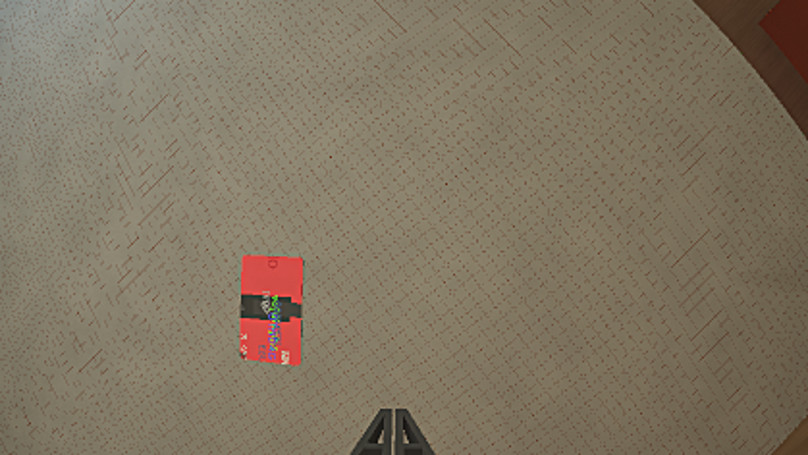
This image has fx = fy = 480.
To get the spot at pixel column 415, row 76 straight ahead of the gripper, up or down in its camera view? Tell me briefly.

Up, in the image.

Robot, is the card at pixel column 270, row 309 under 0.4 meters from your finger tips? Return a boolean.

true

How far away along the pointing direction is the spot at pixel column 735, row 78 from the gripper fingertips? Measure in meters. Tell me briefly.

Looks like 0.206 meters.

Up or down, and how much, to bring the fingers in line with the spot at pixel column 735, row 78 in the wrist camera picture? Measure in meters. Tell me briefly.

0.153 meters up in the wrist view.

Is the spot at pixel column 415, row 76 leftward or rightward of the gripper? Tell me briefly.

Right for the spot at pixel column 415, row 76.

What's the remaining forward stroke to the spot at pixel column 415, row 76? Measure in meters. Tell me briefly.

About 0.248 meters, forward only.

